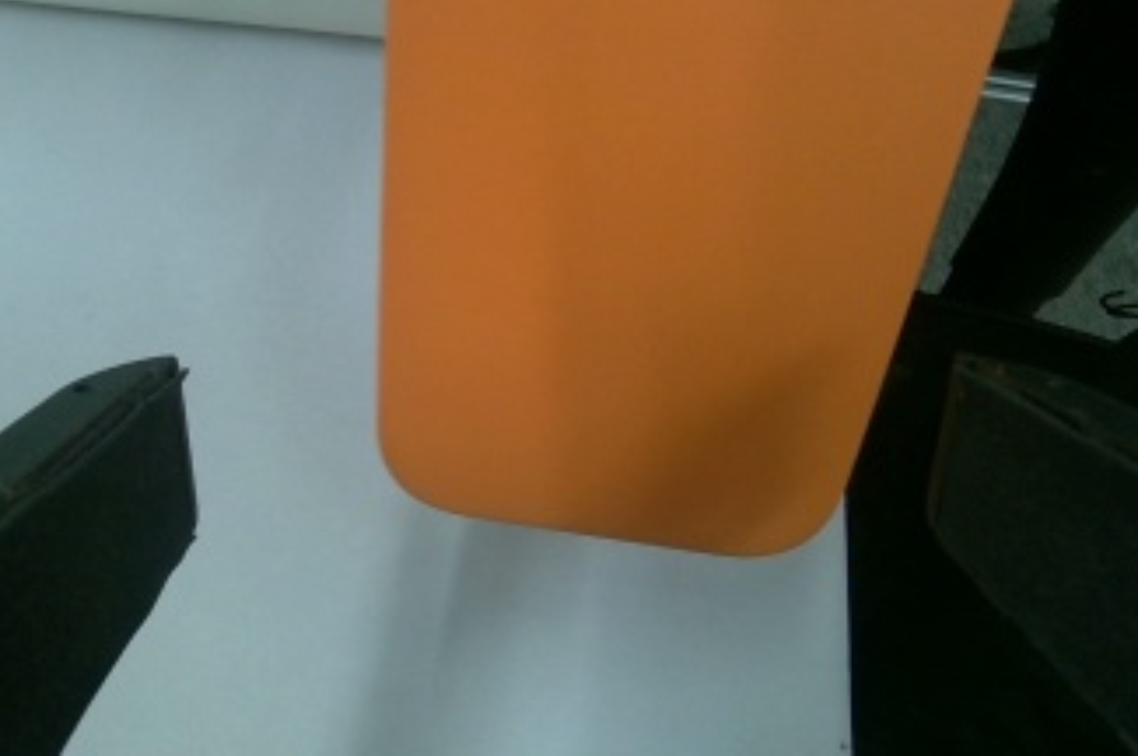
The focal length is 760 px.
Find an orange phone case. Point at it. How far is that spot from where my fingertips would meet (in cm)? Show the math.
Where the fingertips would meet: pixel (545, 386), depth ≈ 11.4 cm
Orange phone case: pixel (684, 82), depth ≈ 8.5 cm
Forward = object depth − fingertip depth = 8.5 − 11.4 = -2.9 cm
Right of the fingertips ≈ 1.3 cm
Down from the fingertips ≈ -3.6 cm
Total distance = √(forward² + right² + down²) = √((-2.9)² + 1.3² + (-3.6)²) = 4.8 cm
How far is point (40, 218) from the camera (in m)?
0.22
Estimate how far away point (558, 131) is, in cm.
8.9
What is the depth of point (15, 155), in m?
0.23
